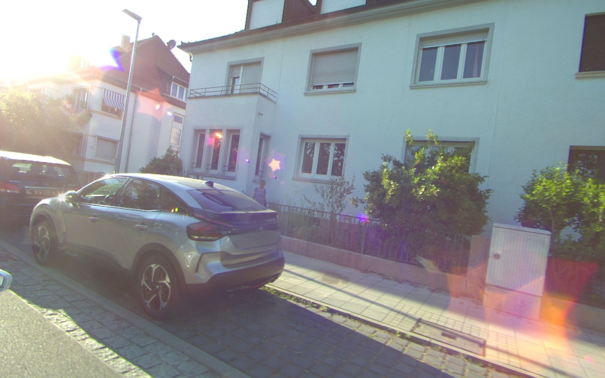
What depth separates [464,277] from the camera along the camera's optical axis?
6443 millimetres

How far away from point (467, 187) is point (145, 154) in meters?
22.9

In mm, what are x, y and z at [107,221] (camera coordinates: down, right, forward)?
(283, -2442, 3860)

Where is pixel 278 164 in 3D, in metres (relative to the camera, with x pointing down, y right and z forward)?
(-1.19, -0.96, 11.79)

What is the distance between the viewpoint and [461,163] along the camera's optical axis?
6.07 meters

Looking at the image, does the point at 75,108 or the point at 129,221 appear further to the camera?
the point at 75,108

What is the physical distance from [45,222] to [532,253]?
7.46 metres

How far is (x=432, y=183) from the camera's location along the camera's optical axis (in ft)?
19.8

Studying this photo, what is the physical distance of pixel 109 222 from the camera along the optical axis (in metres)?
3.82

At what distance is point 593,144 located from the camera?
7.20 m

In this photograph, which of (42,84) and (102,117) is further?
(42,84)

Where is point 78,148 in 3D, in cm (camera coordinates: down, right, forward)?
(-314, -1486, 2053)

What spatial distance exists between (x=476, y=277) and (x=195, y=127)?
37.2 feet

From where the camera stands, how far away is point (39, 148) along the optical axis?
17172 millimetres

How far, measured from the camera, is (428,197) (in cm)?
575

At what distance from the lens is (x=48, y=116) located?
18.2 meters

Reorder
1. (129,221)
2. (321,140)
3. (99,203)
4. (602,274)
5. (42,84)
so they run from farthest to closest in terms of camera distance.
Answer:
(42,84) → (321,140) → (602,274) → (99,203) → (129,221)

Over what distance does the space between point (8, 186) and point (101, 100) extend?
17142 millimetres

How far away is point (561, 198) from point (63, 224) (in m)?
7.84

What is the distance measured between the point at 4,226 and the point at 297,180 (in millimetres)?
7839

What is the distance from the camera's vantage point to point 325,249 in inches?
281

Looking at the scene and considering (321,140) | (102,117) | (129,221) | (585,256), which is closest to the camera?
(129,221)
